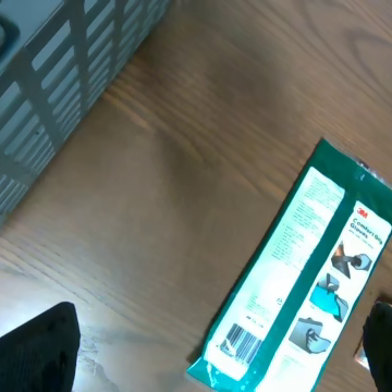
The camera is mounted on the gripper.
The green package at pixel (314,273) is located 0.318 metres from the end effector's fingertips.
